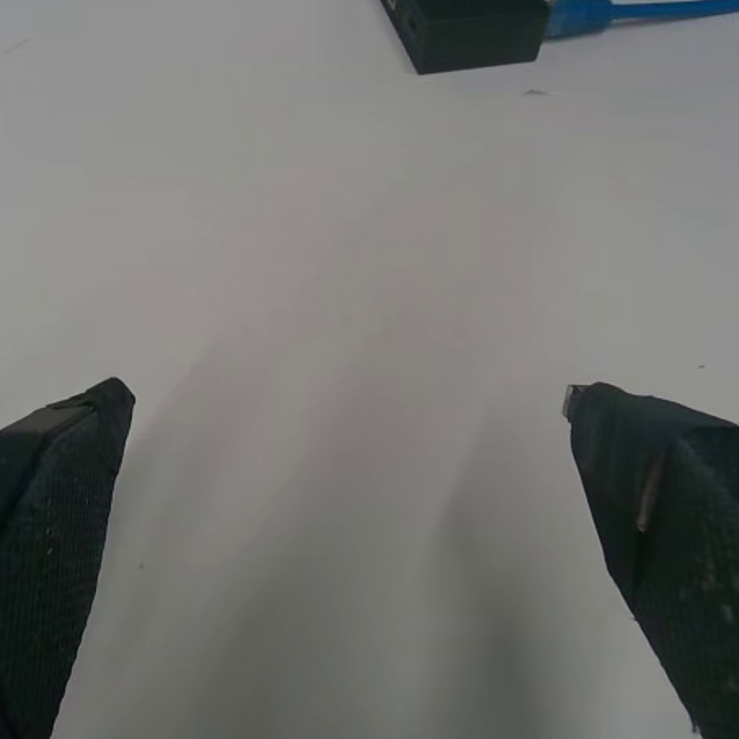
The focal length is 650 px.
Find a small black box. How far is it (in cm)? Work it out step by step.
Position in the image: (462, 12)
Edges: (389, 14), (547, 14)
Apparent size = 547 - 389 = 158 px
Actual size ≈ 5.2 cm
Depth = focal length × actual size / apparent size = 650 × 5.2 / 158 = 21.4 cm
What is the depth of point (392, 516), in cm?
12.7
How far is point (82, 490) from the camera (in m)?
0.08
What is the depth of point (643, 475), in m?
0.08
